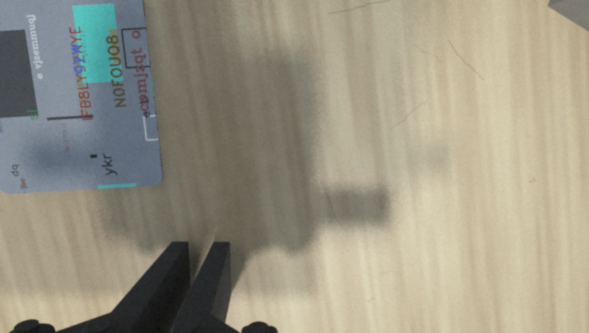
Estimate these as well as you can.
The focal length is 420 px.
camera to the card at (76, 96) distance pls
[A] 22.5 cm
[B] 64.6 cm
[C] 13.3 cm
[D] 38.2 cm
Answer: C
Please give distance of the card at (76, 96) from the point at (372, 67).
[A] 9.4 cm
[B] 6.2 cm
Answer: A
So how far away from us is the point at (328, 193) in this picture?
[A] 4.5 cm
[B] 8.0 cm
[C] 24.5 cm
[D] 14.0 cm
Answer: D
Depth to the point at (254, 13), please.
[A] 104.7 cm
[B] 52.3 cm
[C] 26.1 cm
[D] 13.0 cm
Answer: D
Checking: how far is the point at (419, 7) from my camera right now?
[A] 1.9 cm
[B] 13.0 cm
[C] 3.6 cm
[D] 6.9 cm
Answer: B
